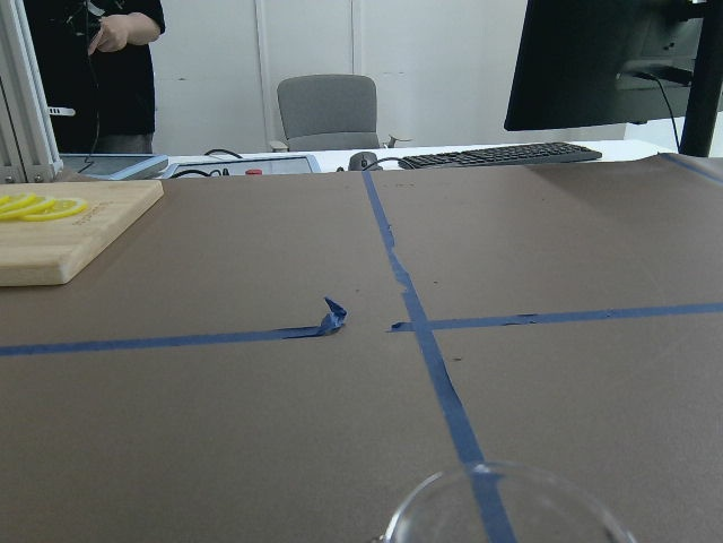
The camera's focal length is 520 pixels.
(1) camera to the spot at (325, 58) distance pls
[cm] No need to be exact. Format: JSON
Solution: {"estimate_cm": 239}
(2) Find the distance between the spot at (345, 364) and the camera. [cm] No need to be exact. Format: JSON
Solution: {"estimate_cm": 27}
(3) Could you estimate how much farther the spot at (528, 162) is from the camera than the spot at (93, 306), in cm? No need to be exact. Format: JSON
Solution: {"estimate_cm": 79}
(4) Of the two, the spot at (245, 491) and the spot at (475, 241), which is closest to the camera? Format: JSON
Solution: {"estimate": "spot at (245, 491)"}
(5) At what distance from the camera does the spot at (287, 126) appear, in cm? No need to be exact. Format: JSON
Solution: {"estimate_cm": 225}
